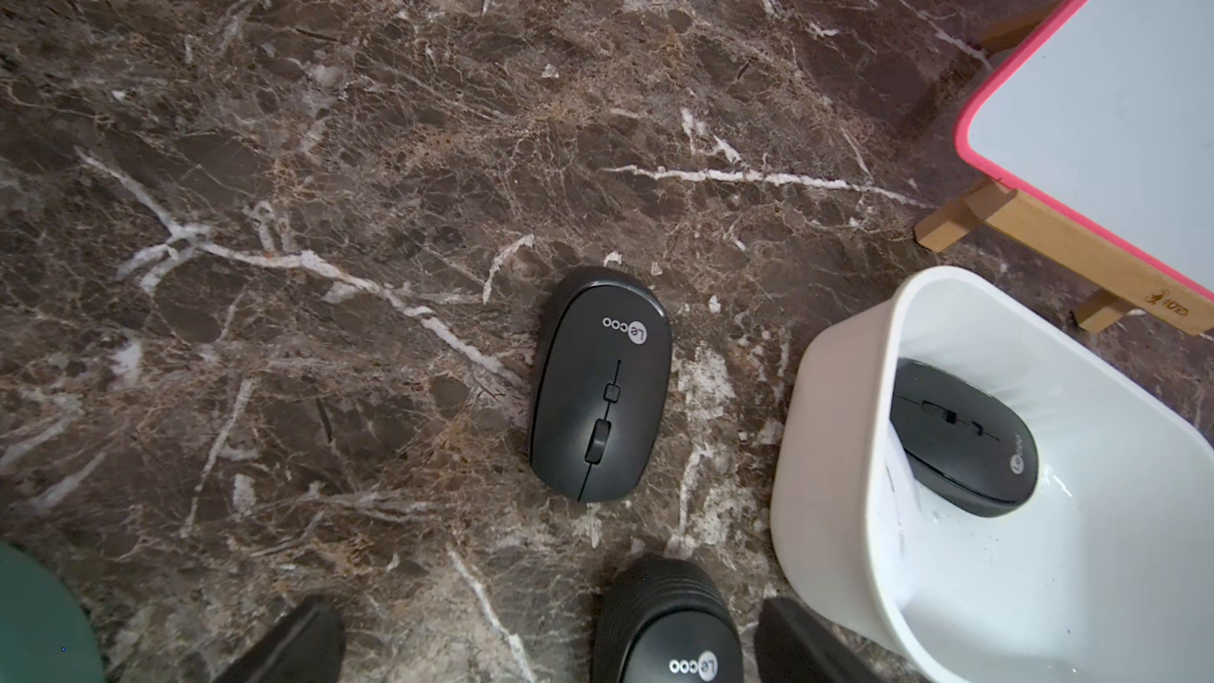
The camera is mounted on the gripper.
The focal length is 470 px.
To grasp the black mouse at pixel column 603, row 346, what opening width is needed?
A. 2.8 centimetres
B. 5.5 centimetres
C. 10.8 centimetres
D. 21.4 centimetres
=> B. 5.5 centimetres
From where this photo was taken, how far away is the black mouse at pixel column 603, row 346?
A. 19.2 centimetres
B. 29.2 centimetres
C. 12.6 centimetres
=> A. 19.2 centimetres
